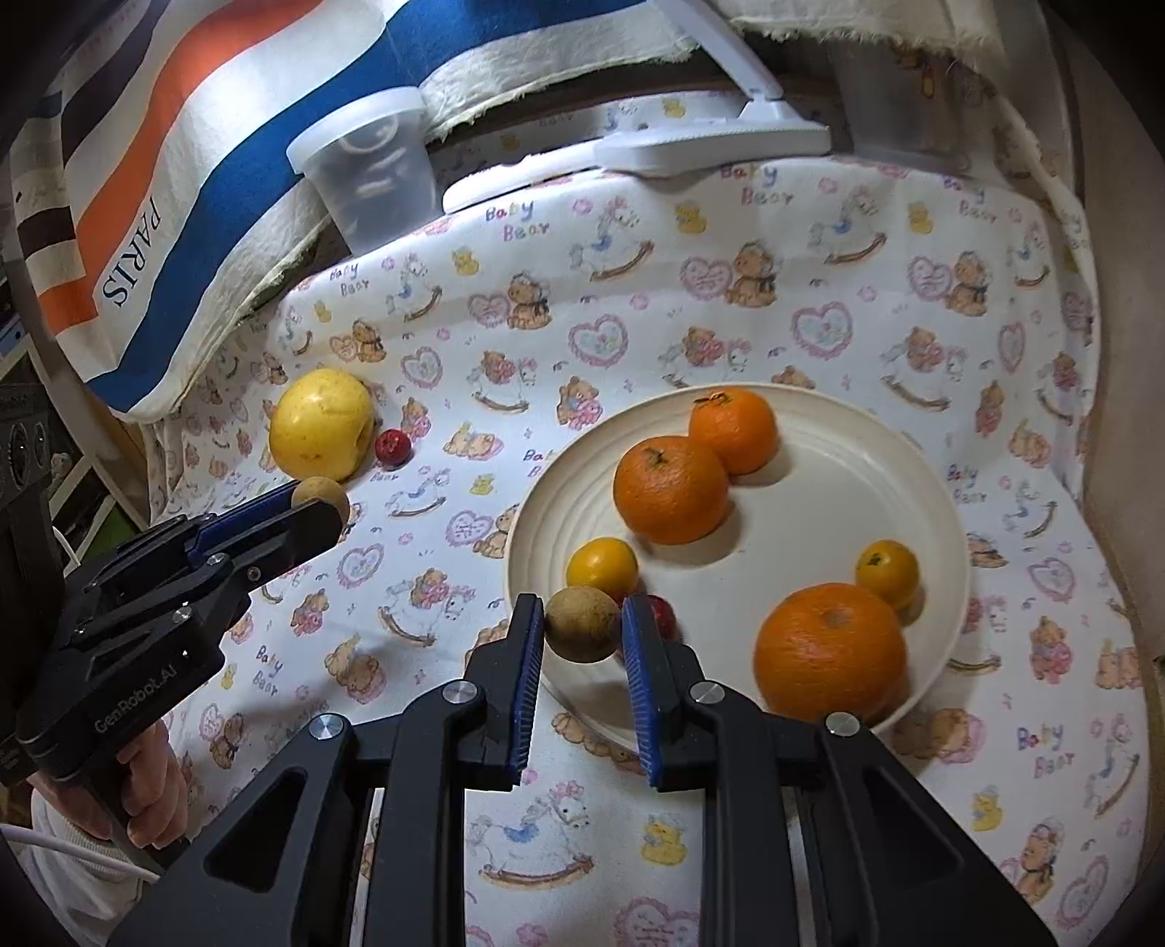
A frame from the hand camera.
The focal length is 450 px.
Looking at the gripper camera image, is the tangerine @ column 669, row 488 narrower than 2 cm?
No.
Across the image, toward the red fruit @ column 394, row 449, which way does the tangerine need to go? Left or right?
Left.
To bring the tangerine to the big yellow fruit @ column 325, row 419, is the motion to the right or to the left in the image?
Left.
